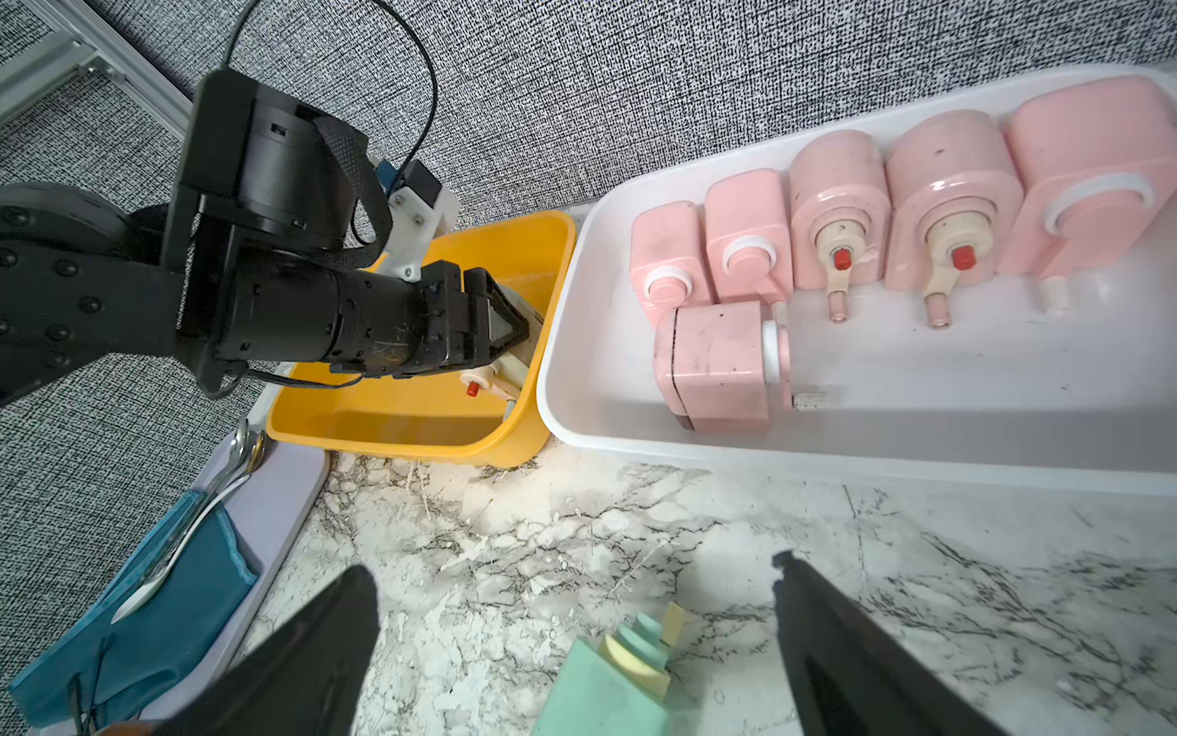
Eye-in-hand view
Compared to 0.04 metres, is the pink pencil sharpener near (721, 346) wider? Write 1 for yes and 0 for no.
1
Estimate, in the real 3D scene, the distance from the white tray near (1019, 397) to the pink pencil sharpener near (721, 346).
0.170 metres
